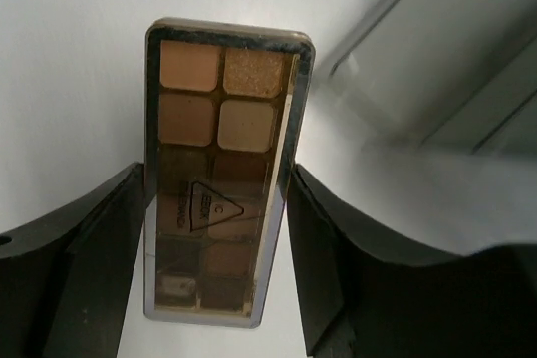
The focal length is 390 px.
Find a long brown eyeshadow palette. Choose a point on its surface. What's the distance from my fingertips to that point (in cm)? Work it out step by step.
Where the fingertips would meet: at (216, 172), depth ≈ 14.9 cm
Long brown eyeshadow palette: at (227, 87), depth ≈ 12.1 cm
Ahead = object depth − fingertip depth = 12.1 − 14.9 = -2.8 cm
Right of the fingertips ≈ 0.4 cm
Down from the fingertips ≈ -2.9 cm
Distance = √(ahead² + right² + down²) = √((-2.8)² + 0.4² + (-2.9)²) = 4.1 cm
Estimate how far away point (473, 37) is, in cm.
32.2
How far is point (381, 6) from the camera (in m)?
0.31
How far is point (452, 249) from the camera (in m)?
0.32
